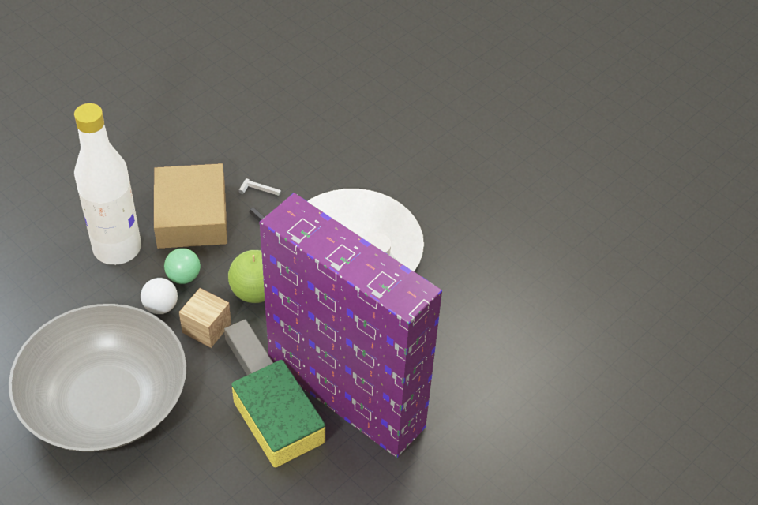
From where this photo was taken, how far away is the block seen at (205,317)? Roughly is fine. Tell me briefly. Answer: 1.4 m from the camera.
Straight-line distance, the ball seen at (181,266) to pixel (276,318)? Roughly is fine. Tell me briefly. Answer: Estimated: 0.2 m.
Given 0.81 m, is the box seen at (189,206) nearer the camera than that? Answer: No.
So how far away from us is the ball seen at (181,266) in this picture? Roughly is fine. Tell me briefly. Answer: 1.4 m from the camera.
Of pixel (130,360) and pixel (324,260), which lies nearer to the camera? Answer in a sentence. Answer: The nearer one is pixel (324,260).
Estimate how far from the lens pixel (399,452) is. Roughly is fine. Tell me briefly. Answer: 1.3 m or so.
